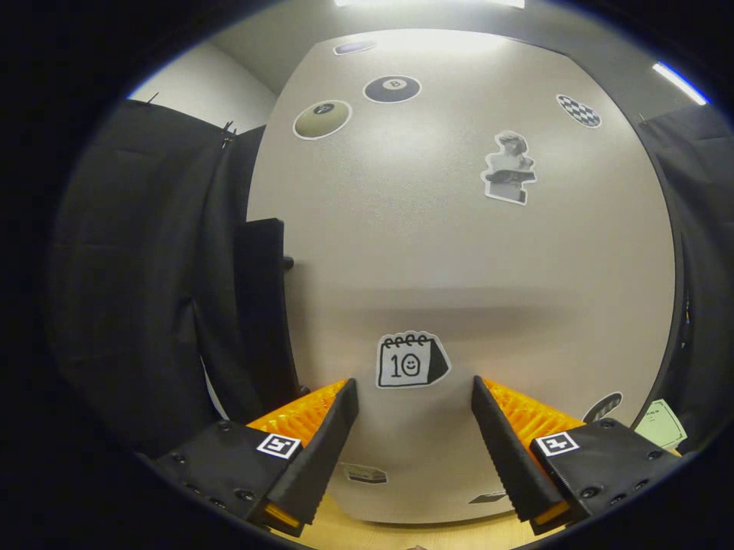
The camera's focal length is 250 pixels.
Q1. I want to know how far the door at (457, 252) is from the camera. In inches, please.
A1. 5.2 in

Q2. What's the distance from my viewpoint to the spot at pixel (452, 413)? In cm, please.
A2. 13.2 cm

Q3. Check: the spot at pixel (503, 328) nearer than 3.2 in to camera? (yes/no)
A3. no

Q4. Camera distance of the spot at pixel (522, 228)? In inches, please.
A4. 4.9 in

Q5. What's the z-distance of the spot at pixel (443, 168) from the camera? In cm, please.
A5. 13.4 cm

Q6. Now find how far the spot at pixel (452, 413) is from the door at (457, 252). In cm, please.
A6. 12.2 cm

